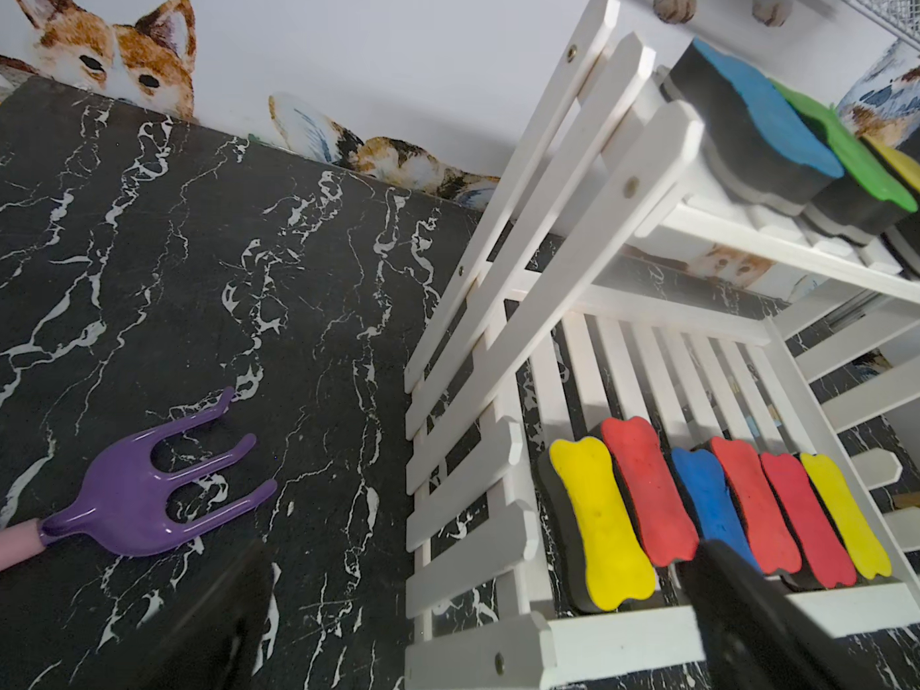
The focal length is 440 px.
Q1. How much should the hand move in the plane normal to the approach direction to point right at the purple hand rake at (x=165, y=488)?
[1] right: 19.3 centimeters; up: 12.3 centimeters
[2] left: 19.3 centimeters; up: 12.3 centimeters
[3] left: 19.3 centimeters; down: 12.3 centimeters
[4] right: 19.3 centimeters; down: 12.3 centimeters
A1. [3] left: 19.3 centimeters; down: 12.3 centimeters

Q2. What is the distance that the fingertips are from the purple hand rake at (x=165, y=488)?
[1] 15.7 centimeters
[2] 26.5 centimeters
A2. [2] 26.5 centimeters

